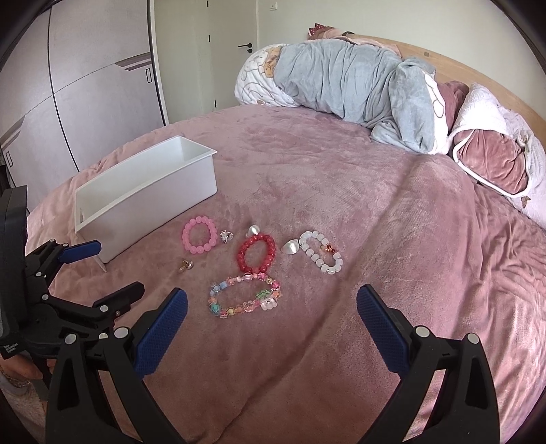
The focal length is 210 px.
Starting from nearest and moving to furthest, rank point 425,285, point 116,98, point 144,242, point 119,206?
point 425,285 → point 119,206 → point 144,242 → point 116,98

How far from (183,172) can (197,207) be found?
8.1cm

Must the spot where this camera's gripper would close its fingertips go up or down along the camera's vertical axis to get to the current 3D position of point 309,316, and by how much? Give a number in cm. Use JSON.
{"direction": "down", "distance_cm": 7.1}

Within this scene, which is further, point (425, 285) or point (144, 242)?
point (144, 242)

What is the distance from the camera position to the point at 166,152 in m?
0.436

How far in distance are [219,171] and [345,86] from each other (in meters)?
0.690

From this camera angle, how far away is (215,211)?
38.1cm

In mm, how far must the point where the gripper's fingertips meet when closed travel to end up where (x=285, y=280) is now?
134

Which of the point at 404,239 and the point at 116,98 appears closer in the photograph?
the point at 404,239

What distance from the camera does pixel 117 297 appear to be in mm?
129

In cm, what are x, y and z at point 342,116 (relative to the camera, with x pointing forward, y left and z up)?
(83.0, -32.2, 50.8)

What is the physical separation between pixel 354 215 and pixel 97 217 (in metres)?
0.427

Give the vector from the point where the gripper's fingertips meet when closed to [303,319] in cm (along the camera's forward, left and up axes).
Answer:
(10.0, -3.5, -7.3)

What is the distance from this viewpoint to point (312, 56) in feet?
2.399

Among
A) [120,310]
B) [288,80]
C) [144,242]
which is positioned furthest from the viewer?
[288,80]

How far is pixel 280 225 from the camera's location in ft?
1.112

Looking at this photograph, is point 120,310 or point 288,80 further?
point 288,80

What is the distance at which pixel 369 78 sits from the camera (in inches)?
25.51

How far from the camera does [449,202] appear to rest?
352 mm

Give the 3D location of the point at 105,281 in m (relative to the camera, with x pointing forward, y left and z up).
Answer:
(0.266, 0.287, -0.094)

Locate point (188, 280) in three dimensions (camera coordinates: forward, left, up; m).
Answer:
(0.268, 0.117, -0.075)

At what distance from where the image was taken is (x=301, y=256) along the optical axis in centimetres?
29.1

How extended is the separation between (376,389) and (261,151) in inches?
23.62

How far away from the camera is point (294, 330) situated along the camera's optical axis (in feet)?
0.722

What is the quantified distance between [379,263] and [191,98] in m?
2.770

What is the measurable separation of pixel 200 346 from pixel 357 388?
0.571 feet

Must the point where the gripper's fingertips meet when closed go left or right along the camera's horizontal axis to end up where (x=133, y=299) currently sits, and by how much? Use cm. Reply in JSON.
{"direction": "left", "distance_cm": 12.3}
